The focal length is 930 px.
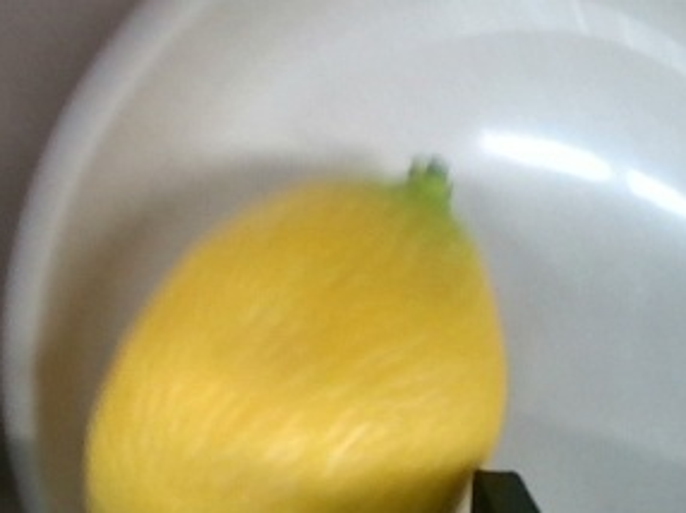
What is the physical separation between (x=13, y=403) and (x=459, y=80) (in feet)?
0.353

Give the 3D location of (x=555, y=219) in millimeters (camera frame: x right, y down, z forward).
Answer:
(43, -8, 197)

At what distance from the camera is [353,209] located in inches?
6.25

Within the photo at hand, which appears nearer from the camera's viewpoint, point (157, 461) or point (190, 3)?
point (157, 461)

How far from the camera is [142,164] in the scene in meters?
0.173

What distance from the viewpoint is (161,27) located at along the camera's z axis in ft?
0.541

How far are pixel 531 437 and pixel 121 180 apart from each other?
0.333ft

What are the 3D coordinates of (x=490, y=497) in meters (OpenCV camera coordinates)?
(0.022, 0.036, 0.146)

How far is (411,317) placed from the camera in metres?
0.151

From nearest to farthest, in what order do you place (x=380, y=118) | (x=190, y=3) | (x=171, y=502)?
(x=171, y=502) < (x=190, y=3) < (x=380, y=118)

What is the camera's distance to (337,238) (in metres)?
0.154

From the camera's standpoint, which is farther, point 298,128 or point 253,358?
point 298,128

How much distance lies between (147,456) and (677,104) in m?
0.127

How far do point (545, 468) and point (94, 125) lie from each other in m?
0.119

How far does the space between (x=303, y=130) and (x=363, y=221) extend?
3.4 centimetres

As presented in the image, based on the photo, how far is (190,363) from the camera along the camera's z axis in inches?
5.73

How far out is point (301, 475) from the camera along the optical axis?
0.469ft

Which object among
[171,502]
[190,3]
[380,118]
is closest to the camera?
[171,502]

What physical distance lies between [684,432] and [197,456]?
0.382 feet

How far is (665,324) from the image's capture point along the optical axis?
0.673ft

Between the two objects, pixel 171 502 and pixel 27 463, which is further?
pixel 27 463

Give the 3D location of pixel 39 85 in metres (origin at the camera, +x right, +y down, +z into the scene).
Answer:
(-0.062, -0.035, 0.182)

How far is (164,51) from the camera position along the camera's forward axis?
16.6cm
